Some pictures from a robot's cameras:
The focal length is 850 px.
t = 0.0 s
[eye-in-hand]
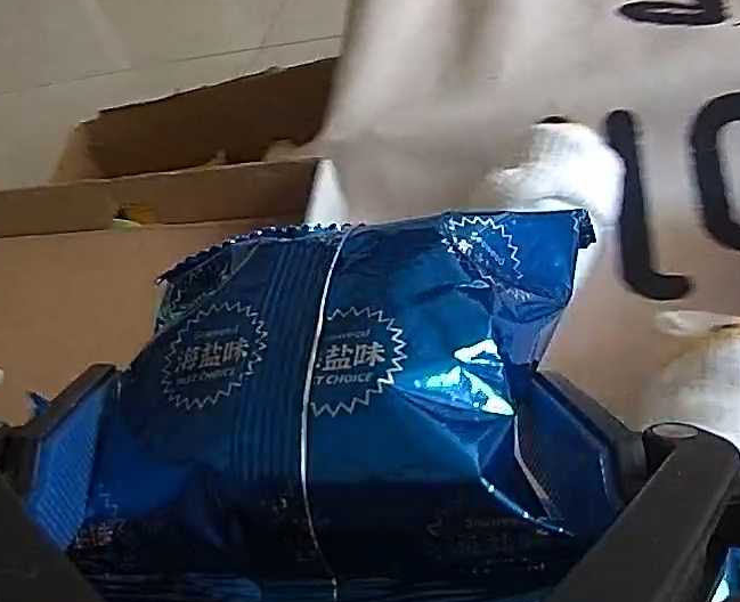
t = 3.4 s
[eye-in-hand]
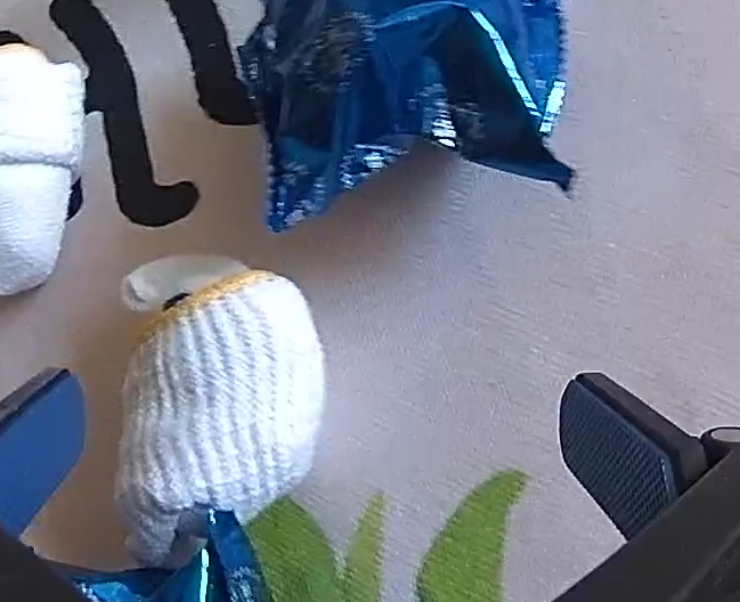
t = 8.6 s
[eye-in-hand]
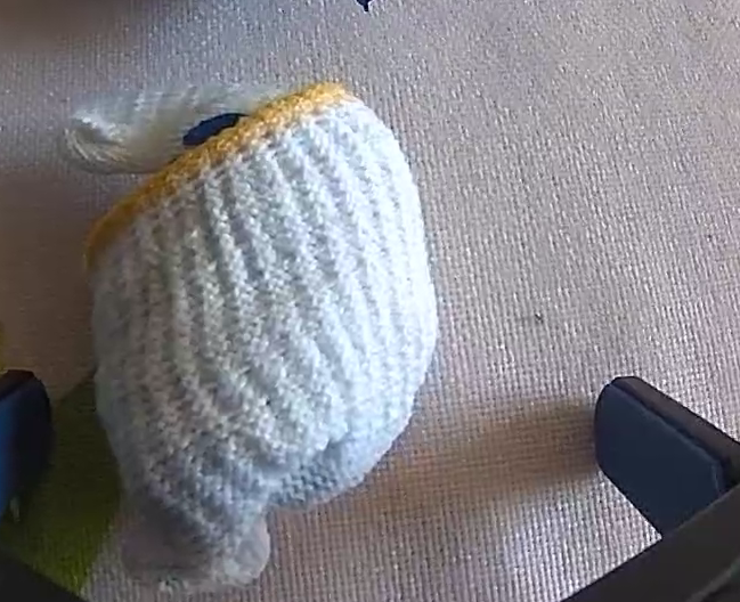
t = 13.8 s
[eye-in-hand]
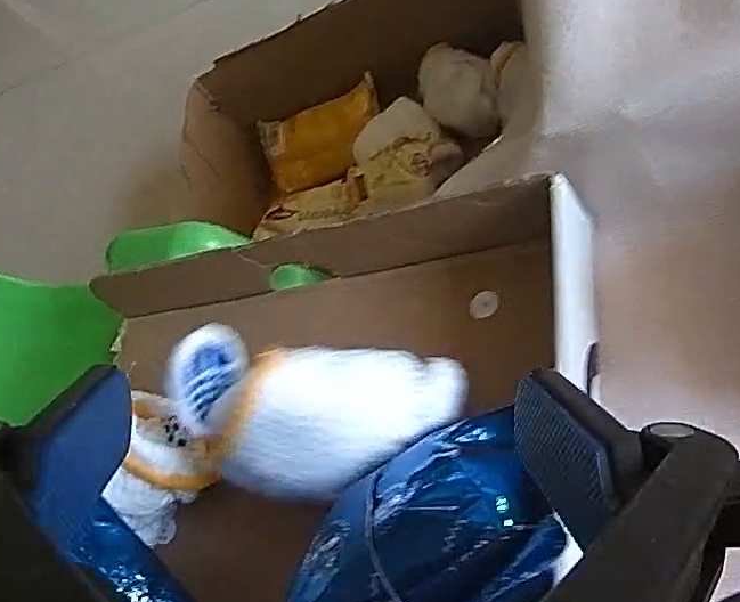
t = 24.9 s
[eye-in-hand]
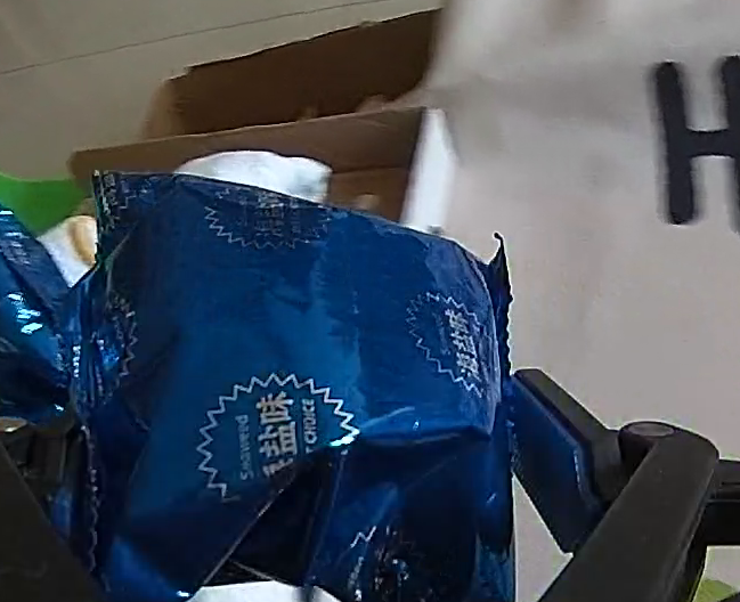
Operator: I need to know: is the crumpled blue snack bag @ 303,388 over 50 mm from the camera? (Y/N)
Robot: Y.
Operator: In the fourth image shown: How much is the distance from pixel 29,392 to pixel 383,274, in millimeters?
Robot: 233
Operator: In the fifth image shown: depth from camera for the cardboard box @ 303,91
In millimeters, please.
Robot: 818
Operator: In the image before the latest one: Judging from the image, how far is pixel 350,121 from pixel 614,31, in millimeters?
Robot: 457
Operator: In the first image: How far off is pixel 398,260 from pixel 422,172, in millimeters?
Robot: 279
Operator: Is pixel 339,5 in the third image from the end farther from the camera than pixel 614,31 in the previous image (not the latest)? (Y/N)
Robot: N.
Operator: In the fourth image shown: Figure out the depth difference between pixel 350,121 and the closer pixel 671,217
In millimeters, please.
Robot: 443
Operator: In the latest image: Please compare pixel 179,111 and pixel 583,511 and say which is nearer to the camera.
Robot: pixel 583,511
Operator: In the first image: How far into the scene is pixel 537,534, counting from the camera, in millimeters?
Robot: 101
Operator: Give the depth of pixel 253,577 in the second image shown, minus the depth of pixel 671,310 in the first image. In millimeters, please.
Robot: -140
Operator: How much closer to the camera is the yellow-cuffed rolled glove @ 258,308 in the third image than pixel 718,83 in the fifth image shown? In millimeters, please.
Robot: 224
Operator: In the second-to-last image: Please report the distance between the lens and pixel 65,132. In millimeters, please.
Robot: 1114
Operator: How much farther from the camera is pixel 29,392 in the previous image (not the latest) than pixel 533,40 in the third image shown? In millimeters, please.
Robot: 257
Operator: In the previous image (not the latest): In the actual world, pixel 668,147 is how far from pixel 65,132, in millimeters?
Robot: 1023
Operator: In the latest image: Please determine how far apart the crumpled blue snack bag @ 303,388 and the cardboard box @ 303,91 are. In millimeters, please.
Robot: 752
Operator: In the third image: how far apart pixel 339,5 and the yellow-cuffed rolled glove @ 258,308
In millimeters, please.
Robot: 90
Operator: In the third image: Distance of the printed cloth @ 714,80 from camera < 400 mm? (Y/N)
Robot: Y.
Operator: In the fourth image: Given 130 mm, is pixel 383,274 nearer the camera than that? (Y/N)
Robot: N.
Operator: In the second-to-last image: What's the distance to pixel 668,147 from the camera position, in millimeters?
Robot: 250
